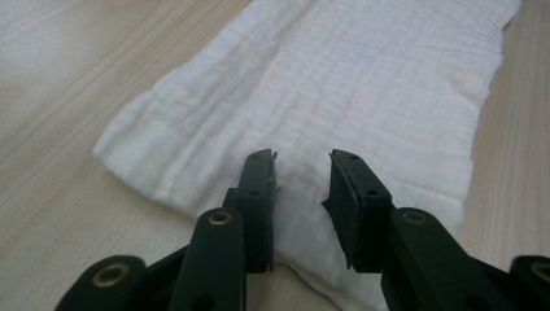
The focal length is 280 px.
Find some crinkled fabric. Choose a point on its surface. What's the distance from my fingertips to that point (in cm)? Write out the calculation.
Where the fingertips would meet: pixel (299, 174), depth ≈ 11.4 cm
Crinkled fabric: pixel (363, 91), depth ≈ 15.1 cm
Ahead = object depth − fingertip depth = 15.1 − 11.4 = 3.7 cm
Right of the fingertips ≈ 3.8 cm
Down from the fingertips ≈ -4.2 cm
Straight-line distance = √(ahead² + right² + down²) = √(3.7² + 3.8² + (-4.2)²) = 6.8 cm
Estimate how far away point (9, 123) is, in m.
0.112
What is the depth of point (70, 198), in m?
0.103
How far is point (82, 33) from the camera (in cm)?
13.8
